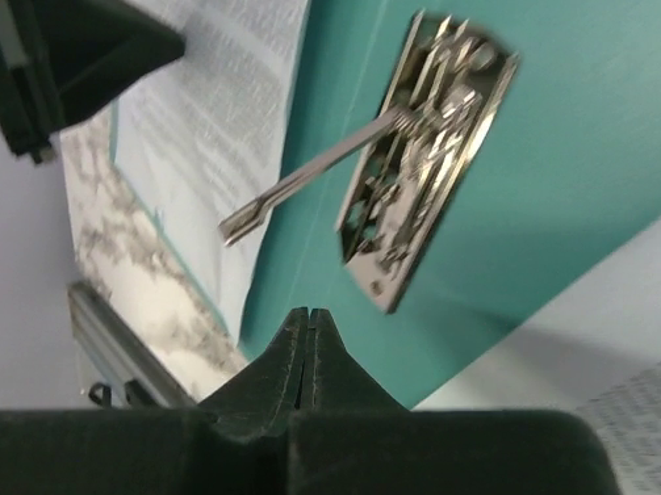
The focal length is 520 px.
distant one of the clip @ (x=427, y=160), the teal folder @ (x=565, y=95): The clip
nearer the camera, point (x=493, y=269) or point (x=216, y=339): Point (x=493, y=269)
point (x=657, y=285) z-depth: 12 cm
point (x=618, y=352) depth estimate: 13 cm
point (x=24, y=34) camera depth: 19 cm
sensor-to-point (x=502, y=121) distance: 14 cm
